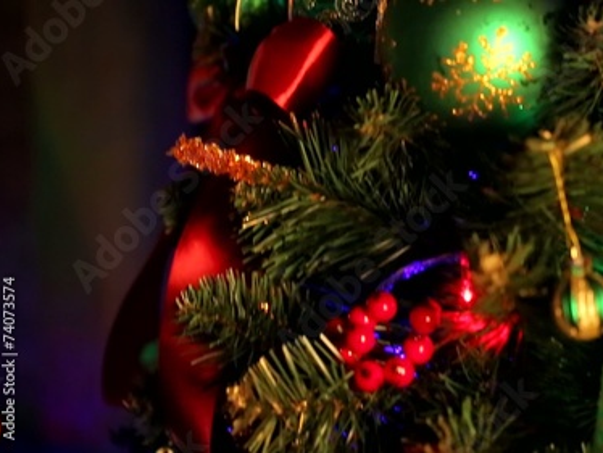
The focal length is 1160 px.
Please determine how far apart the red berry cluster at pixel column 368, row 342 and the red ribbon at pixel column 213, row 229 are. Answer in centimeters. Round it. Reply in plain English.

As the crow flies, the red berry cluster at pixel column 368, row 342 to the red ribbon at pixel column 213, row 229 is 15 centimeters.

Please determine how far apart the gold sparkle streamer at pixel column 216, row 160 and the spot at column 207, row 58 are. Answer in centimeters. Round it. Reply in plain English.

As the crow flies, the gold sparkle streamer at pixel column 216, row 160 to the spot at column 207, row 58 is 23 centimeters.

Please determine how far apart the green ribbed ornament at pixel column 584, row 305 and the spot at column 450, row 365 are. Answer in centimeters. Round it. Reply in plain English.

As the crow flies, the green ribbed ornament at pixel column 584, row 305 to the spot at column 450, row 365 is 11 centimeters.

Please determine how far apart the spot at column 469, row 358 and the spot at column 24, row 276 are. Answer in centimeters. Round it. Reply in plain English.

As the crow flies, the spot at column 469, row 358 to the spot at column 24, row 276 is 45 centimeters.

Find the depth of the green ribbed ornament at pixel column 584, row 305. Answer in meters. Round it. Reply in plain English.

From the viewpoint of this photo, the green ribbed ornament at pixel column 584, row 305 is 0.51 meters away.

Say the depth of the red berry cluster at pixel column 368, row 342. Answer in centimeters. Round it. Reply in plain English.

The distance between the lens and the red berry cluster at pixel column 368, row 342 is 59 centimeters.

